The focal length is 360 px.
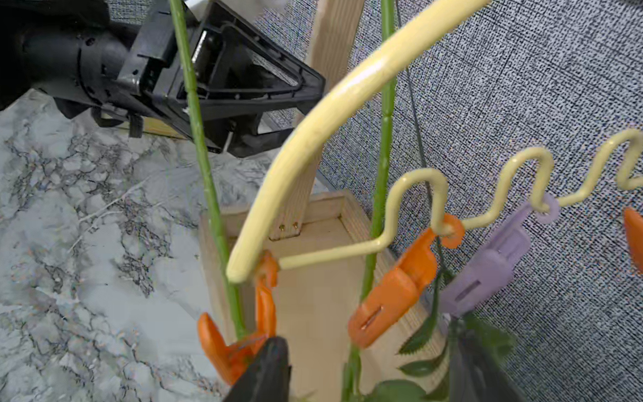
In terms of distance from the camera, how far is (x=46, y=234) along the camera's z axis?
508 millimetres

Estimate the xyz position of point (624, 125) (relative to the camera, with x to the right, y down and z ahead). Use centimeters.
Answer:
(30.7, -7.0, 31.4)

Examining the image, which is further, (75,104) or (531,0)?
(531,0)

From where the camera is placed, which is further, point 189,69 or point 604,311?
point 604,311

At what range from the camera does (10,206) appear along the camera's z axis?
52.6 centimetres

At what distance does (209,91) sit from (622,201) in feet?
1.32

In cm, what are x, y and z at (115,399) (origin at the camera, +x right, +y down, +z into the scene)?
(-19.4, 17.5, 39.9)

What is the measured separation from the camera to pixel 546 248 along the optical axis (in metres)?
0.41

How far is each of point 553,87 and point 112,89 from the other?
41.2 centimetres

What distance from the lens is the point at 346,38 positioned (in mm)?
368

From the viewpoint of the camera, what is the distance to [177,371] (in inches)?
16.71

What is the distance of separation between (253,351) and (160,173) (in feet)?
1.74

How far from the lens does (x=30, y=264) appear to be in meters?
0.48

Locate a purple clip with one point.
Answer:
(483, 271)

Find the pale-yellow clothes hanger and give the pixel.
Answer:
(423, 29)

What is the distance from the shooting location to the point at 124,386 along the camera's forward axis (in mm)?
408

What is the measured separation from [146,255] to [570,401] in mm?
571

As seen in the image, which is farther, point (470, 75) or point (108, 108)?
point (470, 75)

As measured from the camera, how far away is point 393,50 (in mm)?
83

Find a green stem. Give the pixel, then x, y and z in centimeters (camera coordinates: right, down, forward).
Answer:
[188, 72], at (-6.9, -6.5, 19.5)
